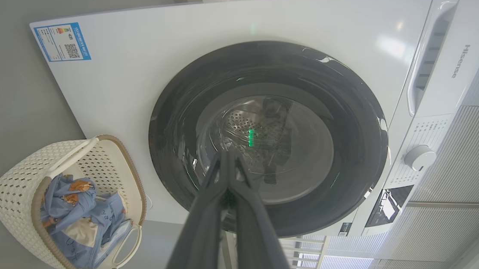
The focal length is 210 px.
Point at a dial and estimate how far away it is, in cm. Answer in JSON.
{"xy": [419, 157], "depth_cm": 39.5}
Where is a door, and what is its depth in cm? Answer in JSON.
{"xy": [173, 139], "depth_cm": 42.8}
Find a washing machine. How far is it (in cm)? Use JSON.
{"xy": [130, 74], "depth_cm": 39.6}
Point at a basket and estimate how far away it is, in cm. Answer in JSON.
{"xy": [14, 182], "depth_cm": 33.0}
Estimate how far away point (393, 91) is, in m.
0.349
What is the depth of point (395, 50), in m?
0.316
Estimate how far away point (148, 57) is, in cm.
37.4
